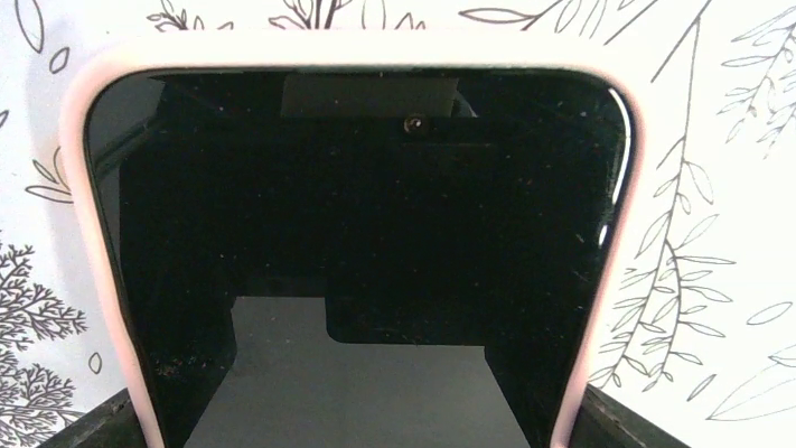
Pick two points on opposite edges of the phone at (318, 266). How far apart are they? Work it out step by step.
Real span ≈ 7.8 cm
Edge pixels: (93, 267), (614, 265)
Apparent span = sqrt((614 - 93)^2 + (267 - 265)^2) = 521 px
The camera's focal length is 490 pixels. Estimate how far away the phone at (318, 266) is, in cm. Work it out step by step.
Distance = focal length * real span / apparent span = 490 * 7.8 / 521 = 7.3 cm
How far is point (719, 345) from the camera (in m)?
0.09
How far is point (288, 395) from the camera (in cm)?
8.6
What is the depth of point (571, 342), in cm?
7.8
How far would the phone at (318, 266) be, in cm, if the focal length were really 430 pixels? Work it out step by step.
Distance = focal length * real span / apparent span = 430 * 7.8 / 521 = 6.4 cm
